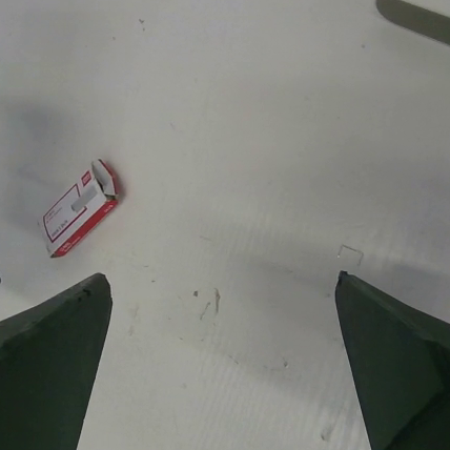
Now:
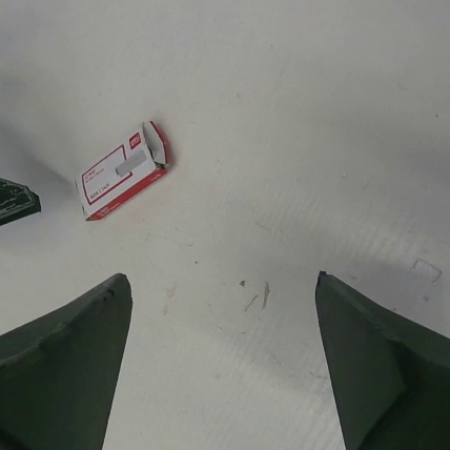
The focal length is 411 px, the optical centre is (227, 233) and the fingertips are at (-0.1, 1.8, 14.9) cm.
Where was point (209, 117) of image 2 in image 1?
[149, 148]
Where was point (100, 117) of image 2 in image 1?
[55, 163]
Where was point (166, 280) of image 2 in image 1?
[129, 302]
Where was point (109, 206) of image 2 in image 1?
[70, 241]
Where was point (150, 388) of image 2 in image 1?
[125, 408]
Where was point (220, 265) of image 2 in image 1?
[174, 280]
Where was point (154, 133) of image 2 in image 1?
[102, 168]
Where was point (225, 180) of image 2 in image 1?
[169, 202]
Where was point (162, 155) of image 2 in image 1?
[111, 187]
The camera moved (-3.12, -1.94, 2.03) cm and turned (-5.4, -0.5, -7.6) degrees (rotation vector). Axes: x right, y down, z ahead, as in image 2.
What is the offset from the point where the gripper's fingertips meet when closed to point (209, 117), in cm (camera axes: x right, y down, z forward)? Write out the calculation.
In image 1: (149, 148)
Lens distortion: small
With the camera's turn undone = (149, 148) rotated by (5.4, 0.5, 7.6) degrees = (166, 97)
Disparity in x = 166 − 209 = -43 px
Pixels from centre = 166 − 227 = -61 px
Depth = (focal length × move right − pixels from centre × move ahead) / disparity = (411 × (-3.12) − (-61) × 2.03) / (-43) = (-1282.32 − (-123.83)) / (-43) = -1158.49 / (-43) = 26.9 cm
Right of the camera = (x − centre x) × depth / focal length = (209 − 227) × 26.9 / 411 = -1.2 cm
Down from the camera = (y − centre y) × depth / focal length = (117 − 233) × 26.9 / 411 = -7.6 cm
From the fingertips = (right, down, depth) − fingertips = (-1.2, -7.6, 26.9) − (-0.1, 1.8, 14.9) = (-1.1, -9.4, 12.0) cm
Between the fingers? no
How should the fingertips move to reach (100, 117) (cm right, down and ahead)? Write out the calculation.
In image 1: (55, 163)
Lens distortion: small
With the camera's turn undone = (55, 163) rotated by (5.4, 0.5, 7.6) degrees = (69, 100)
Disparity in x = 69 − 100 = -31 px
Pixels from centre = 69 − 227 = -158 px
Depth = (focal length × move right − pixels from centre × move ahead) / disparity = (411 × (-3.12) − (-158) × 2.03) / (-31) = (-1282.32 − (-320.74)) / (-31) = -961.58 / (-31) = 31.0 cm
Right of the camera = (x − centre x) × depth / focal length = (100 − 227) × 31.0 / 411 = -9.6 cm
Down from the camera = (y − centre y) × depth / focal length = (117 − 233) × 31.0 / 411 = -8.7 cm
From the fingertips = (right, down, depth) − fingertips = (-9.6, -8.7, 31.0) − (-0.1, 1.8, 14.9) = (-9.5, -10.5, 16.1) cm
Between the fingers? no
